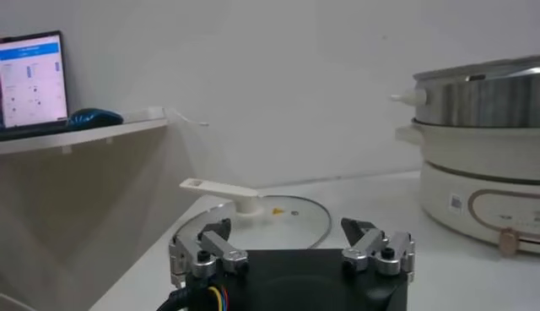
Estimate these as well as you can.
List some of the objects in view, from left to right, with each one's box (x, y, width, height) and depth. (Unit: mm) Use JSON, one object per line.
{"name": "laptop", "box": [0, 31, 69, 109], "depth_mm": 688}
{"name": "white wall shelf", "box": [0, 108, 168, 47], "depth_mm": 637}
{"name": "blue computer mouse", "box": [68, 108, 55, 22], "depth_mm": 487}
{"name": "white electric cooker", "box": [392, 56, 148, 199], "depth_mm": 322}

